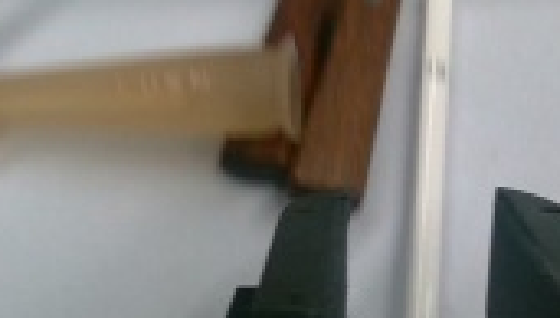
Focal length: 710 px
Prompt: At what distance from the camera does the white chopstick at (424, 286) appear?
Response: 148 mm from the camera.

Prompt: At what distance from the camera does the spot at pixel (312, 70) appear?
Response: 168 mm from the camera.

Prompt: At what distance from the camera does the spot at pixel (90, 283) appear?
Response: 151 mm from the camera.

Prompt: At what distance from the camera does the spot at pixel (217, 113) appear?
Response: 149 mm from the camera.

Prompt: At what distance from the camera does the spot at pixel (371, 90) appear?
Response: 163 mm from the camera.

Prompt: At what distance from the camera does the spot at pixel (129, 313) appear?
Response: 147 mm from the camera.

